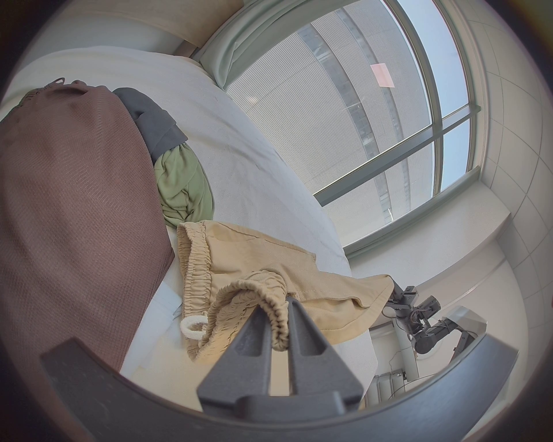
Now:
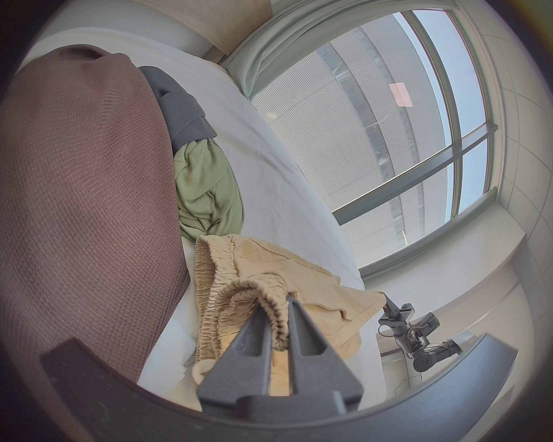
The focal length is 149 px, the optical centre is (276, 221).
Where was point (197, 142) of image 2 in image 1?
[170, 150]
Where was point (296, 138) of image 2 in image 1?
[274, 124]
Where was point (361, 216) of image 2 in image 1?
[342, 196]
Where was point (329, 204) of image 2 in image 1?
[312, 185]
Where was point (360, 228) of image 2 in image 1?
[342, 207]
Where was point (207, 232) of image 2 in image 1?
[185, 220]
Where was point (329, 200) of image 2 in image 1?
[313, 181]
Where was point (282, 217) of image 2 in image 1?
[254, 202]
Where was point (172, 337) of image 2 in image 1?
[164, 294]
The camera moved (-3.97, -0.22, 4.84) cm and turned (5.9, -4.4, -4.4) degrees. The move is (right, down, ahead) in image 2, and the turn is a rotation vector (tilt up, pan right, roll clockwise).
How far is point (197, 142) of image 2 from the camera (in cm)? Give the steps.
In image 1: (170, 150)
Lens distortion: too large to triangulate
Depth ≈ 14.5 cm
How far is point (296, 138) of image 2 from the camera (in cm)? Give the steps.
In image 1: (274, 124)
Lens distortion: too large to triangulate
Depth ≈ 101.9 cm
